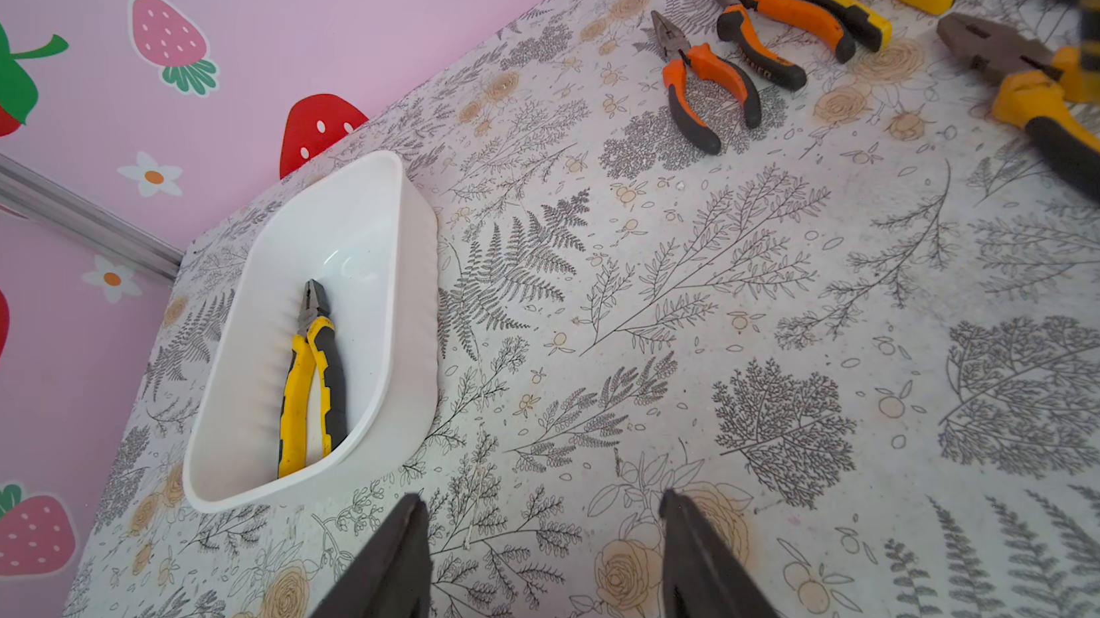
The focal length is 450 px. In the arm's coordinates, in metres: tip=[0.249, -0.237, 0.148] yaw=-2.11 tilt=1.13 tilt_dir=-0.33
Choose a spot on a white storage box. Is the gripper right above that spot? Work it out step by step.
White storage box: pixel (353, 232)
Going straight down, the gripper lands at: (682, 553)
Error right in the picture ≈ -0.262 m
Error up in the picture ≈ 0.243 m
Picture right, in the arm's axes = (cos(yaw), sin(yaw)) = (cos(-2.11), sin(-2.11)) = (-0.513, -0.858)
Picture up, in the arm's axes = (-sin(yaw), cos(yaw)) = (0.858, -0.513)
Move = error right · picture right + error up · picture up = -0.262 · (-0.513, -0.858) + 0.243 · (0.858, -0.513) = (0.343, 0.100) m
New position = tip + move = (0.249, -0.237) + (0.343, 0.100) = (0.592, -0.137) m
Length of the move = √(0.343² + 0.100²) = 0.357 m
Lined up (within 0.02 m)? 0.357 ≥ 0.02, so no
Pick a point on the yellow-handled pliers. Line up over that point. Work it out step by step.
Yellow-handled pliers: pixel (1039, 77)
Going straight down, the gripper lands at: (682, 553)
Error right in the picture ≈ 0.204 m
Error up in the picture ≈ 0.176 m
Picture right, in the arm's axes = (cos(yaw), sin(yaw)) = (cos(-2.11), sin(-2.11)) = (-0.513, -0.858)
Picture up, in the arm's axes = (-sin(yaw), cos(yaw)) = (0.858, -0.513)
Move = error right · picture right + error up · picture up = 0.204 · (-0.513, -0.858) + 0.176 · (0.858, -0.513) = (0.046, -0.265) m
New position = tip + move = (0.249, -0.237) + (0.046, -0.265) = (0.295, -0.502) m
Length of the move = √(0.046² + (-0.265)²) = 0.269 m
Lined up already (within 0.02 m)? 0.269 ≥ 0.02, so no
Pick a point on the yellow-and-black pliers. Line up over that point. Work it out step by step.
Yellow-and-black pliers: pixel (317, 334)
Going straight down, the gripper lands at: (682, 553)
Error right in the picture ≈ -0.261 m
Error up in the picture ≈ 0.144 m
Picture right, in the arm's axes = (cos(yaw), sin(yaw)) = (cos(-2.11), sin(-2.11)) = (-0.513, -0.858)
Picture up, in the arm's axes = (-sin(yaw), cos(yaw)) = (0.858, -0.513)
Move = error right · picture right + error up · picture up = -0.261 · (-0.513, -0.858) + 0.144 · (0.858, -0.513) = (0.257, 0.150) m
New position = tip + move = (0.249, -0.237) + (0.257, 0.150) = (0.506, -0.087) m
Length of the move = √(0.257² + 0.150²) = 0.298 m
Lined up already (within 0.02 m)? 0.298 ≥ 0.02, so no
